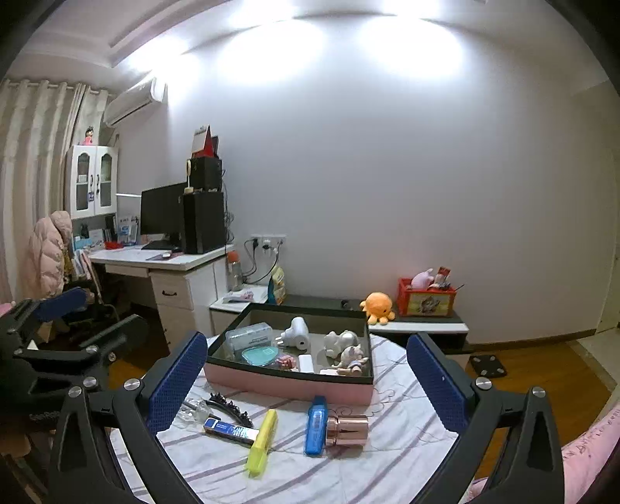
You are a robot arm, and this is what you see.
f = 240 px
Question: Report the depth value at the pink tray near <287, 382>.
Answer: 33.3cm.

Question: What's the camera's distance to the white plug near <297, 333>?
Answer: 45.8cm.

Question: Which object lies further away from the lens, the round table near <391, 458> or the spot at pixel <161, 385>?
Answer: The round table near <391, 458>.

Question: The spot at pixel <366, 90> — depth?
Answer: 118.2cm.

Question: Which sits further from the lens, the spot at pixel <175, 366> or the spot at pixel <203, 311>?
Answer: The spot at pixel <203, 311>.

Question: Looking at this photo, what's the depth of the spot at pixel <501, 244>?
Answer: 121.6cm.

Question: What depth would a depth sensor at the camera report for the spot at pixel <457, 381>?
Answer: 6.7cm.

